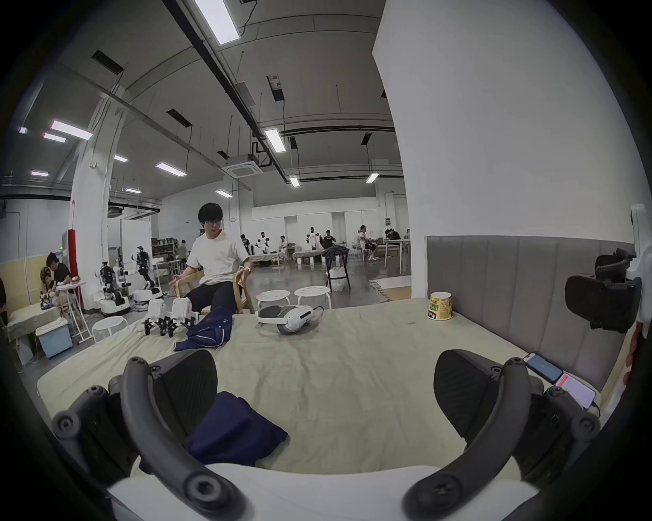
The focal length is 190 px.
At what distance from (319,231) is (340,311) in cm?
666.8

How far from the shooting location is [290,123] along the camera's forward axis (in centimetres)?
458.3

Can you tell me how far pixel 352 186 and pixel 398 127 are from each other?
6732 millimetres

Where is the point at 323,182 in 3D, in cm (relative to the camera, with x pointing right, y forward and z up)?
(-12.1, 770.6, 333.5)

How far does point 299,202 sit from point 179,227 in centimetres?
542.8

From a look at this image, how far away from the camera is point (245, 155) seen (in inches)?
189.05

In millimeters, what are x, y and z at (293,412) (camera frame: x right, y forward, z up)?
(-79, 362, -361)

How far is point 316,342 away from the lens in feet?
2.324

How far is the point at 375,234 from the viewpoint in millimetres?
7354

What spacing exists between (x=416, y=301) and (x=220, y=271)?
144.7cm

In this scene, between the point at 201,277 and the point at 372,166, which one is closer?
the point at 201,277

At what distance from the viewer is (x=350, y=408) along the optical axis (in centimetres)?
36.9

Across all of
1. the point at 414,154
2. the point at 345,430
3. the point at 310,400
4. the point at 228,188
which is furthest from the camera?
the point at 228,188

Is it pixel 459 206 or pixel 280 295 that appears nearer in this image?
pixel 459 206

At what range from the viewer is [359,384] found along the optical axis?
45.3 cm

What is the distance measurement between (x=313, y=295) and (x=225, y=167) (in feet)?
17.402

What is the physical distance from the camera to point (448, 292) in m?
0.865

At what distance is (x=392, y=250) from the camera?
21.256ft

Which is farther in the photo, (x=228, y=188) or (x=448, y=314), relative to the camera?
(x=228, y=188)

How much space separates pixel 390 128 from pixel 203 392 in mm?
5555

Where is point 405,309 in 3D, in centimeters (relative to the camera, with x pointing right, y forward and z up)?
(42.5, 96.0, -25.7)

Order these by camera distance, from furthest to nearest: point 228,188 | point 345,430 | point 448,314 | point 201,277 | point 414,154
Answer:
point 228,188, point 201,277, point 414,154, point 448,314, point 345,430

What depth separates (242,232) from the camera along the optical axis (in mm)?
7500
